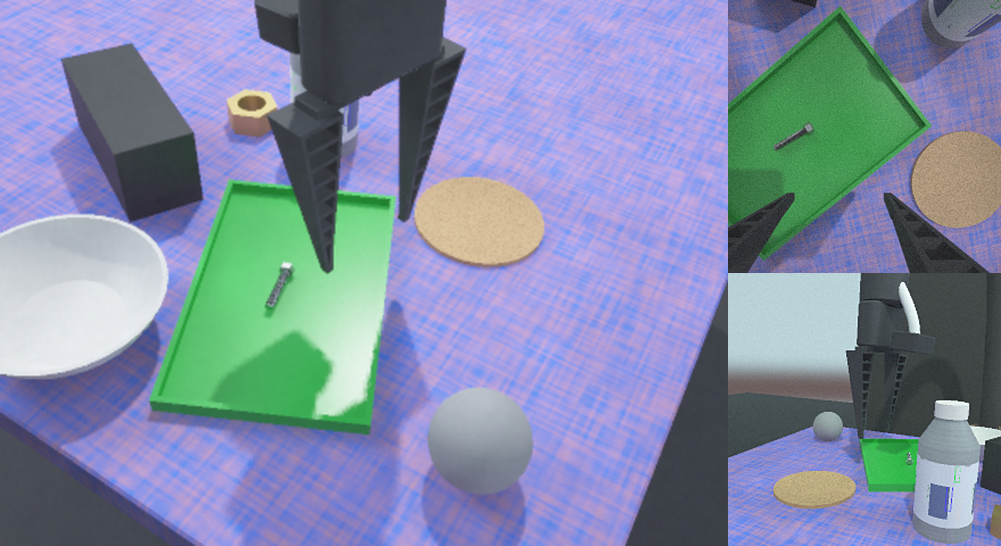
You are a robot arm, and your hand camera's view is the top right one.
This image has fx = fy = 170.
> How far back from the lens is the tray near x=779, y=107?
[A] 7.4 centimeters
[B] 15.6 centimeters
[B] 15.6 centimeters
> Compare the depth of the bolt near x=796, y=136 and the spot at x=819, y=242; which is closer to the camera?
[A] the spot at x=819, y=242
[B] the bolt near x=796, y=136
[B] the bolt near x=796, y=136
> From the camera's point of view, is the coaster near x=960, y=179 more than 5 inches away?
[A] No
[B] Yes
[B] Yes
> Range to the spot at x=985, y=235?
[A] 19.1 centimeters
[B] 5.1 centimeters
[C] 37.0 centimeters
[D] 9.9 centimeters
[A] 19.1 centimeters
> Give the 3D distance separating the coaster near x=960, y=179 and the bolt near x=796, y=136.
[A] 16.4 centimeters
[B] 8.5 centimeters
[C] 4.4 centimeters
[A] 16.4 centimeters
